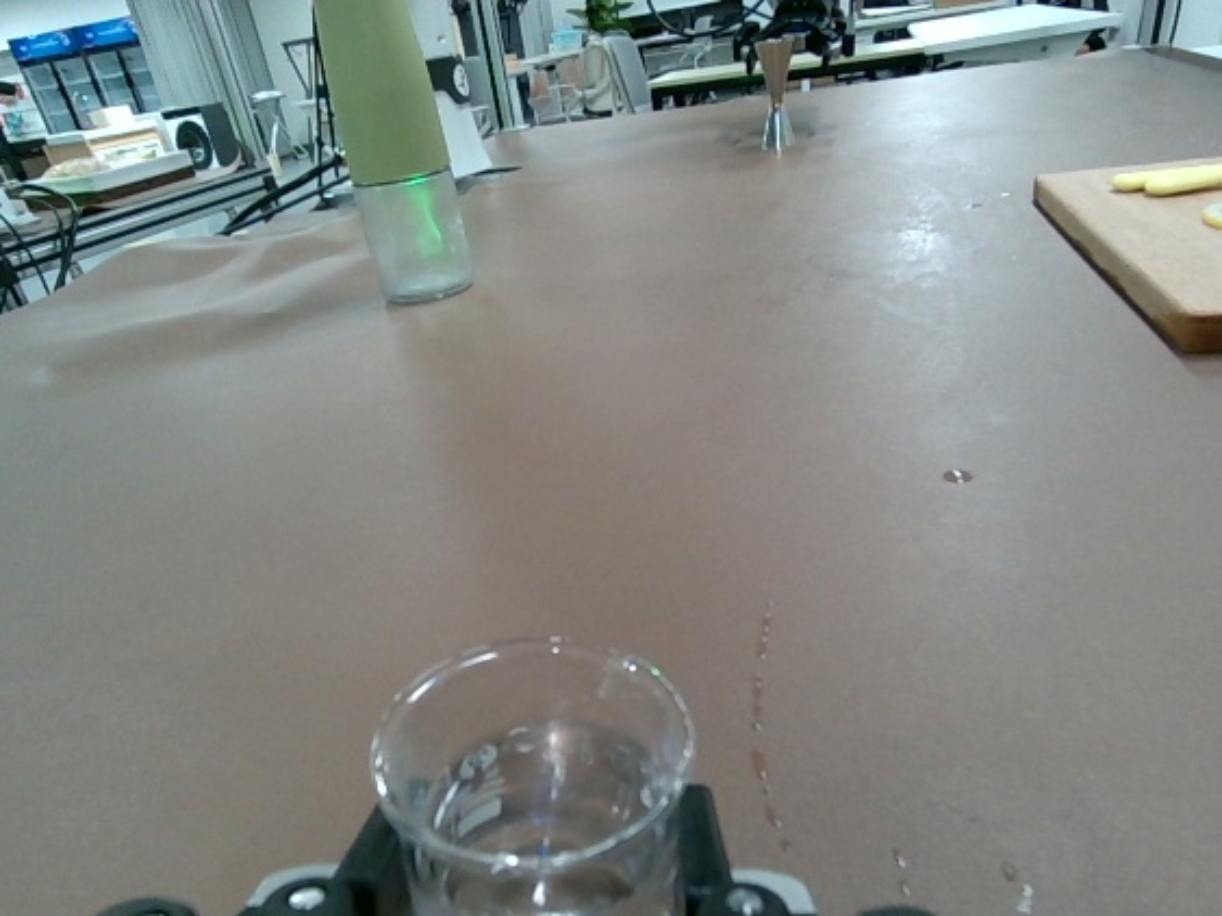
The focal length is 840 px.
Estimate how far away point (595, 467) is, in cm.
33.7
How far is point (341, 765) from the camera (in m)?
0.21
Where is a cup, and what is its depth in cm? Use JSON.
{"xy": [532, 760], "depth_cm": 16.2}
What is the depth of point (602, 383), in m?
0.41
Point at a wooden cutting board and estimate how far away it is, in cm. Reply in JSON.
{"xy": [1218, 291], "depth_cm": 36.3}
